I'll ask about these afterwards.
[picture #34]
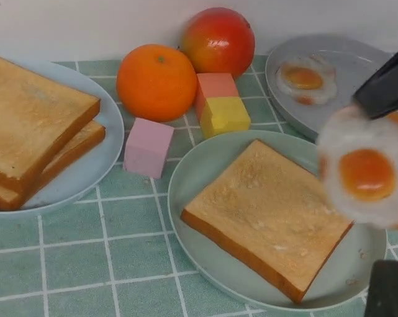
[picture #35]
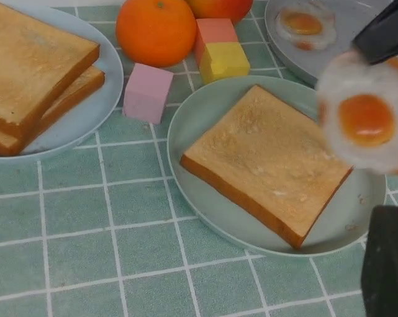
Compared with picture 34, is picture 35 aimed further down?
Yes
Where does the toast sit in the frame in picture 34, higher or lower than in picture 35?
Lower
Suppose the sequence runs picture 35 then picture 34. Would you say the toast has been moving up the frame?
No
